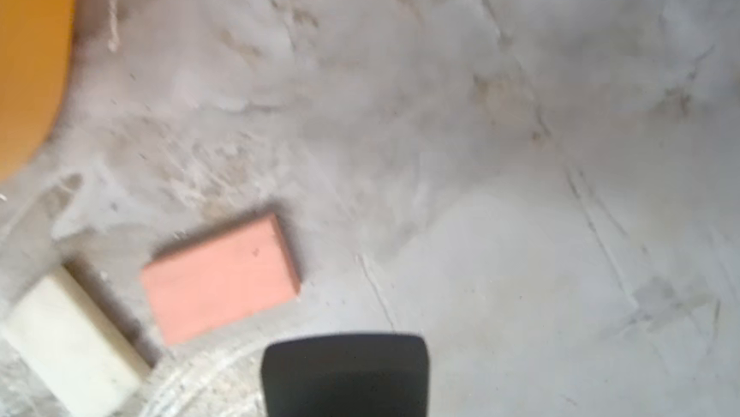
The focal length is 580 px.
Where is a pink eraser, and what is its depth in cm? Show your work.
Location: (229, 275)
Edges: (150, 306), (288, 254)
Span in the image = sqrt((288 - 150)^2 + (306 - 254)^2) = 147 px
Physical span: about 4.6 cm
Depth = focal length * physical span / span in the image = 580 * 4.6 / 147 = 18.1 cm
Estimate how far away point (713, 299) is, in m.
0.188
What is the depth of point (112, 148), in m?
0.186
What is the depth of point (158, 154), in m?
0.186
